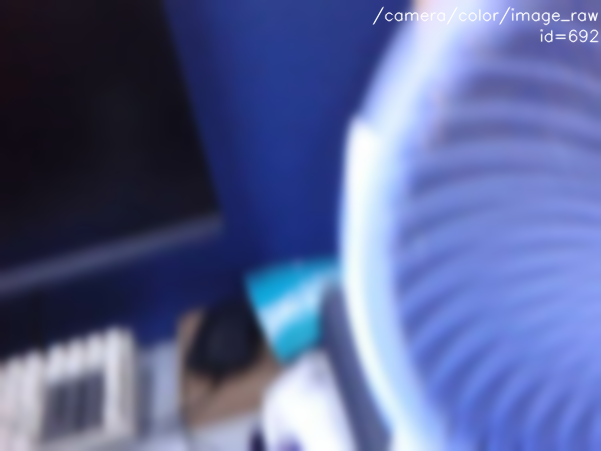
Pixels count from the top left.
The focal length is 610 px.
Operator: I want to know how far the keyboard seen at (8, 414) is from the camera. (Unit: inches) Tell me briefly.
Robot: Approximately 23.0 inches.
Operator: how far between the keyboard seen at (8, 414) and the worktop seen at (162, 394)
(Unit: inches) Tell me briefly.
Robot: roughly 5.7 inches
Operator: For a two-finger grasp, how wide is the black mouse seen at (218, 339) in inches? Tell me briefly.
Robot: 3.1 inches, roughly.
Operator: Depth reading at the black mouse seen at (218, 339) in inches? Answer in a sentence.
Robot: The depth is 23.7 inches.
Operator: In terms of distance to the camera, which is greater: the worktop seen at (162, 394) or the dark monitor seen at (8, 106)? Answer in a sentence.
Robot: The worktop is farther.
